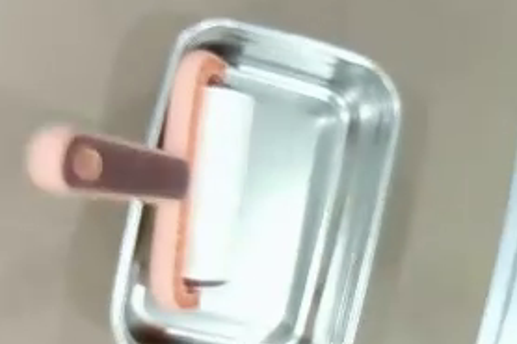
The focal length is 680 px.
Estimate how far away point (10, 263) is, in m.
0.360
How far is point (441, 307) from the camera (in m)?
0.431
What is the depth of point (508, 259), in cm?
61.3
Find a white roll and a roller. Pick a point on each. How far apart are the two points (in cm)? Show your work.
White roll: pixel (225, 123), depth ≈ 34.4 cm
Roller: pixel (192, 179), depth ≈ 33.6 cm
Gap in the image plane ≈ 3.3 cm
Depth gap = 34.4 − 33.6 = 0.8 cm
Distance = √(gap in the image plane² + depth gap²) = √(3.3² + 0.8²) = 3.4 cm
